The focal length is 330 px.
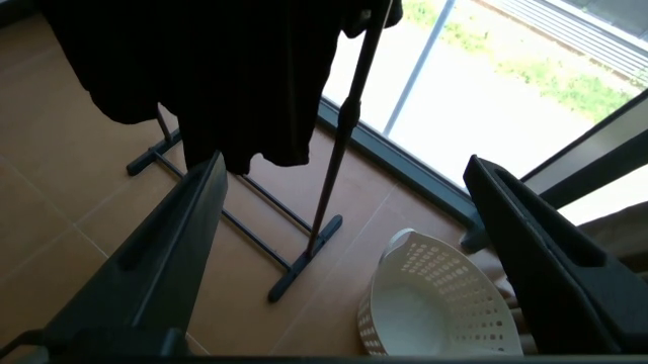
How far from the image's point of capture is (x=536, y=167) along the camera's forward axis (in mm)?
1198

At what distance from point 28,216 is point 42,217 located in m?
0.042

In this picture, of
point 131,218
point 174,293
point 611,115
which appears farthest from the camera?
point 131,218

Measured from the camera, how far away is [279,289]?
44.11 inches

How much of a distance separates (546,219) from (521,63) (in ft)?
3.771

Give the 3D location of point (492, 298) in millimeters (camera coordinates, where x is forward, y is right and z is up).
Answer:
(931, 490, -331)

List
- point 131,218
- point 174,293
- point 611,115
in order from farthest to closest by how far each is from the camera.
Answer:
point 131,218 > point 611,115 > point 174,293

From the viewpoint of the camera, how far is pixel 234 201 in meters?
1.293

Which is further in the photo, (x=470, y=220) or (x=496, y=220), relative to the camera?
(x=470, y=220)

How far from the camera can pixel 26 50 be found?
1479mm

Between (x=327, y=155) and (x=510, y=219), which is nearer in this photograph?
(x=510, y=219)

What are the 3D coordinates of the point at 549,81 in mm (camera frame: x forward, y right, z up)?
(1011, 712, 321)

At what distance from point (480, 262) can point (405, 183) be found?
444 millimetres

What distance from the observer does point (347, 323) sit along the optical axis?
1.131 m

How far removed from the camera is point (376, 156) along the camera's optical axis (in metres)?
1.470

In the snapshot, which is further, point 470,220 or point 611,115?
point 470,220

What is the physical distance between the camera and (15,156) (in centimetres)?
122.2

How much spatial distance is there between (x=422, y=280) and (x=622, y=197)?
2.014ft

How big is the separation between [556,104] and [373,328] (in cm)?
90.2

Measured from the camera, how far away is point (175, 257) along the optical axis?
104 millimetres

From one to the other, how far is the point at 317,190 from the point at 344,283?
1.302 ft

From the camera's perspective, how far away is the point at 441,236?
1.366 metres

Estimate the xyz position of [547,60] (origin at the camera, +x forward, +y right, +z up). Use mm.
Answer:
(981, 685, 377)
